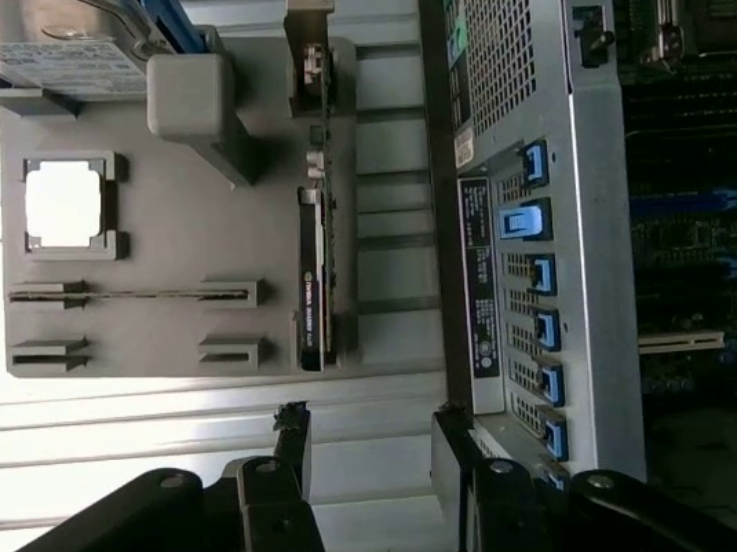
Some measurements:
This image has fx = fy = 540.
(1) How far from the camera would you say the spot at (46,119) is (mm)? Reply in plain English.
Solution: 317 millimeters or so.
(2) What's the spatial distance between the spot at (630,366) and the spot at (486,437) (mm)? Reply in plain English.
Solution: About 149 millimeters.
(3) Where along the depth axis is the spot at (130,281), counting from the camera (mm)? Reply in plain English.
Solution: It's roughly 326 millimeters from the lens.
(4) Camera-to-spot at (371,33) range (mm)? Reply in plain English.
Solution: It's 335 millimeters away.
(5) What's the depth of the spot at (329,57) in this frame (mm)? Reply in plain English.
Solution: I'd say 290 millimeters.
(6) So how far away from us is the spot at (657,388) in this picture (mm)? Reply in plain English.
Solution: 332 millimeters or so.
